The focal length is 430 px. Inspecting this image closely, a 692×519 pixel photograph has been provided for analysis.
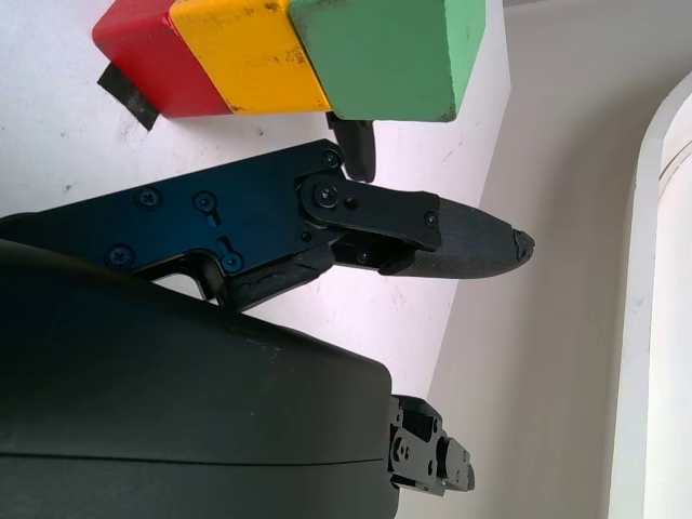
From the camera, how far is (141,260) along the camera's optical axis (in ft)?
0.24

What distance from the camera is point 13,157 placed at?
15.6 centimetres

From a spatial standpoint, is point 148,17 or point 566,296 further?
point 566,296

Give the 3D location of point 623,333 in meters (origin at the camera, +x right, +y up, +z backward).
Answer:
(0.366, -0.100, -0.575)

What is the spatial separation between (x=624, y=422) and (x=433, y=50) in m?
0.57

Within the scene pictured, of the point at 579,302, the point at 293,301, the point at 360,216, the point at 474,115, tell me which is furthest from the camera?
the point at 579,302

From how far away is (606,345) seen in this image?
2.547ft

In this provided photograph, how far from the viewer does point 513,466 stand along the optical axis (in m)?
0.74

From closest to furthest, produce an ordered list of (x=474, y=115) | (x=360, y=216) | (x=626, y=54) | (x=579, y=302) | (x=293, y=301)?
1. (x=360, y=216)
2. (x=293, y=301)
3. (x=474, y=115)
4. (x=579, y=302)
5. (x=626, y=54)

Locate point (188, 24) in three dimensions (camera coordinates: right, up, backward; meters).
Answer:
(-0.058, 0.082, -0.146)

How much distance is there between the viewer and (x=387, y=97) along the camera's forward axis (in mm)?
147

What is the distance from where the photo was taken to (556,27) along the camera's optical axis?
3.961ft

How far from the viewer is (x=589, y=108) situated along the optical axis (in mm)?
1034

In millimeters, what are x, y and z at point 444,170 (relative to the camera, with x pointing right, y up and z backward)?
(125, 126, -594)

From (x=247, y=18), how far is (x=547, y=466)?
0.81 m

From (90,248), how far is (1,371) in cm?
2.9

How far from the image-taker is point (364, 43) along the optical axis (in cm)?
12.9

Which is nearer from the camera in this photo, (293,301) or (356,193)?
(356,193)

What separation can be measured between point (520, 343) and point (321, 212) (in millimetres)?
840

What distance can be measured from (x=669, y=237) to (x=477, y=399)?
0.48m

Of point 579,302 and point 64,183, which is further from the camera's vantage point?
point 579,302

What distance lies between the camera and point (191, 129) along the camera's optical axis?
0.728 ft

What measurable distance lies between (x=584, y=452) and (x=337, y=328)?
57.7cm
